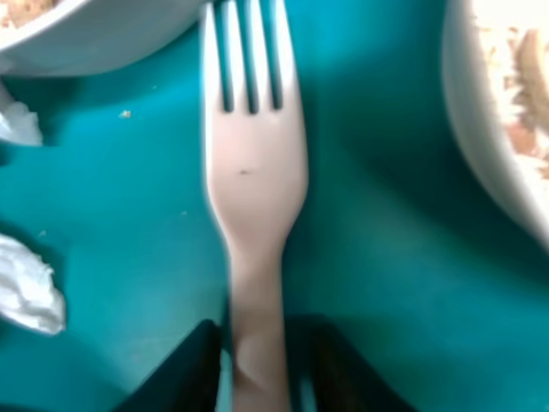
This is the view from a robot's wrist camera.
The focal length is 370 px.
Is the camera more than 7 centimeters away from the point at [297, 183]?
Yes.
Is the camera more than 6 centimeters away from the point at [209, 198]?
Yes.
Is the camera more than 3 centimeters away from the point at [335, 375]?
Yes.
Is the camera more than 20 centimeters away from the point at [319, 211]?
No.
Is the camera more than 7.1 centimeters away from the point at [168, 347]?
Yes.
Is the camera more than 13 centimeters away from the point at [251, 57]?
No.
